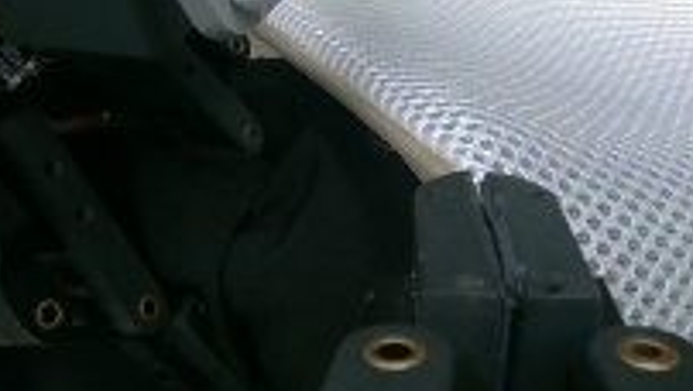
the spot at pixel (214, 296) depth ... 16 centimetres
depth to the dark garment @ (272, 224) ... 17 centimetres
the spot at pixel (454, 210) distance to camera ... 12 centimetres
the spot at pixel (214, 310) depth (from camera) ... 16 centimetres
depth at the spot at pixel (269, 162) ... 17 centimetres
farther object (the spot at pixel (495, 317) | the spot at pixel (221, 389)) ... The spot at pixel (221, 389)
